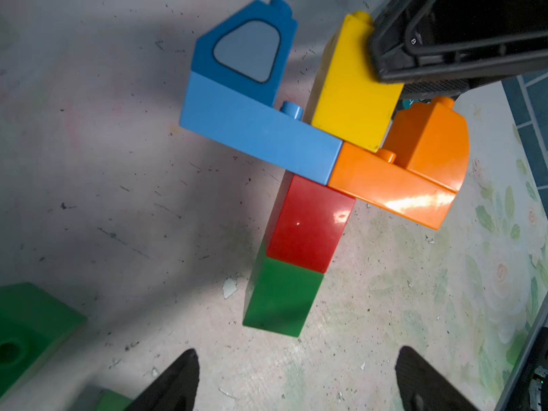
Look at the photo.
Given the red brick at <309, 223> and the orange brick at <432, 138>, the object closer to the gripper's fingertips is the red brick.
compared to the orange brick at <432, 138>, the light blue brick at <262, 135> is more to the left in this shot.
the on-screen vertical direction for getting the light blue brick at <262, 135> to the red brick at <309, 223> is down
